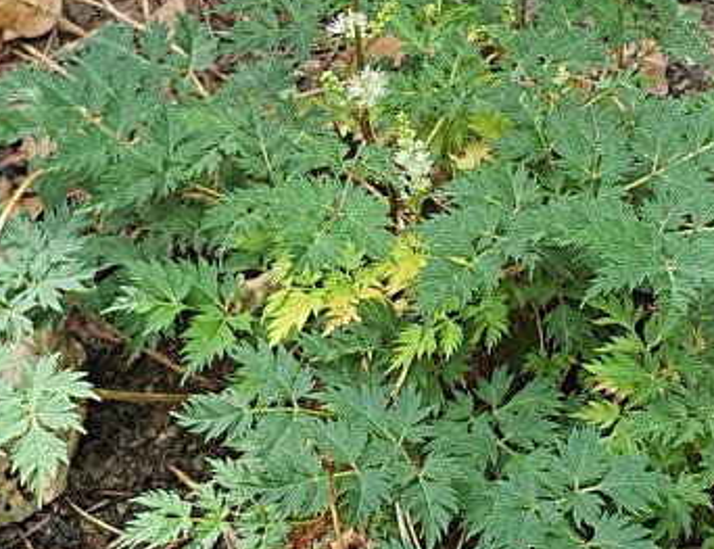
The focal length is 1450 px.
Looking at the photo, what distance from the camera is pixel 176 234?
8.17 feet

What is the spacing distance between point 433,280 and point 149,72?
694 mm

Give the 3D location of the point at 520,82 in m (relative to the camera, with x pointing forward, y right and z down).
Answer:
(2.33, 0.27, -0.31)

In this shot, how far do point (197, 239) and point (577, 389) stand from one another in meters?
0.69

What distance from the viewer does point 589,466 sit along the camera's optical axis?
2.12 meters

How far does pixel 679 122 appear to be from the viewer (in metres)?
2.23

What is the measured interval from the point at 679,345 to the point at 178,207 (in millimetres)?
876

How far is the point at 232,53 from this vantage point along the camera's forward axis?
8.27 ft

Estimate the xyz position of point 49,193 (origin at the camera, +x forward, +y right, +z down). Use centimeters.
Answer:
(252, -53, -14)

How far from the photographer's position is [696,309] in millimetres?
2264

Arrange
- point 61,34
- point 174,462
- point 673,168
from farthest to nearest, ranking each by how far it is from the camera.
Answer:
point 61,34
point 174,462
point 673,168

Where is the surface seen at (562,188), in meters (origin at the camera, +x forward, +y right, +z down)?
(2.22, 0.32, -0.13)

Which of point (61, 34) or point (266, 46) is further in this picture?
point (61, 34)

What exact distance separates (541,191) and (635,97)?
30cm

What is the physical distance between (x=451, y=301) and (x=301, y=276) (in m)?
0.28

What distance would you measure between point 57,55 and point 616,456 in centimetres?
155

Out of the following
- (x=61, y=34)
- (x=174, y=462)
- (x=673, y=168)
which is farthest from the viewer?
(x=61, y=34)

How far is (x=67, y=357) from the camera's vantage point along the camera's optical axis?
102 inches

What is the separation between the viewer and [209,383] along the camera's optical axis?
2612mm

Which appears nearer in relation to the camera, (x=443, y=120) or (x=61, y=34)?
(x=443, y=120)

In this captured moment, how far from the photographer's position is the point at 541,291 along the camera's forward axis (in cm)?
229

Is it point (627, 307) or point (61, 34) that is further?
point (61, 34)

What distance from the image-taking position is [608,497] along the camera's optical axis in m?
2.22
